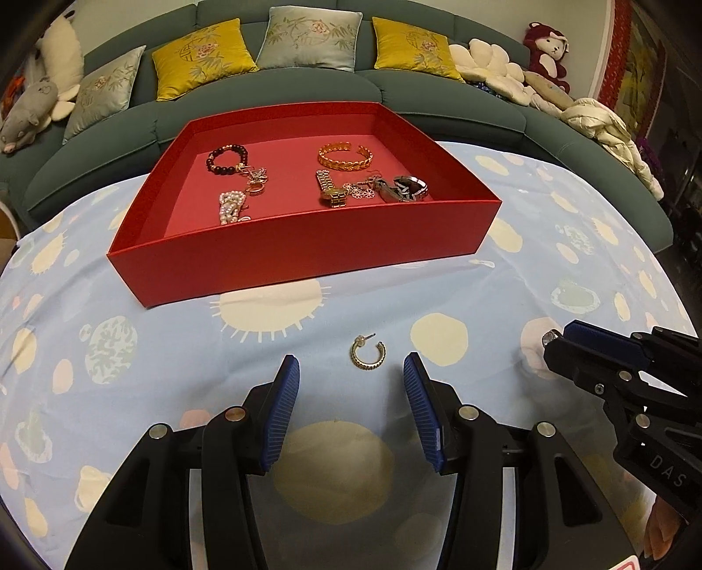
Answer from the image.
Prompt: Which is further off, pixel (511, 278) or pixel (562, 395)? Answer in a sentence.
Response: It's pixel (511, 278).

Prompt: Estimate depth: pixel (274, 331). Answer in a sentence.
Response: The camera is 5.4 inches from pixel (274, 331).

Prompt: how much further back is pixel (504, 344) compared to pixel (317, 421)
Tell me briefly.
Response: 1.2 inches farther.

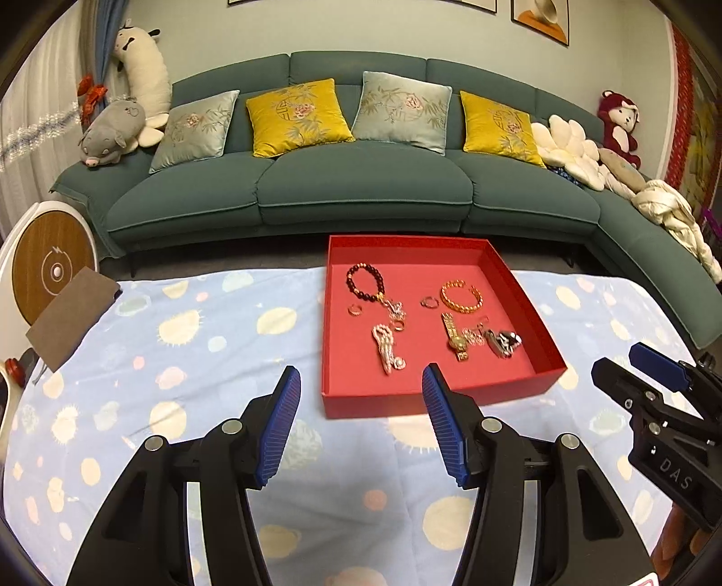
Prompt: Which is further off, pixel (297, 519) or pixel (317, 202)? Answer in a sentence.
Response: It's pixel (317, 202).

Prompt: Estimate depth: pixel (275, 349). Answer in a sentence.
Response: The camera is 11.5 inches from pixel (275, 349).

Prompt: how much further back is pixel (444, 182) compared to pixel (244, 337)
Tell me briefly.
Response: 20.5 inches farther.

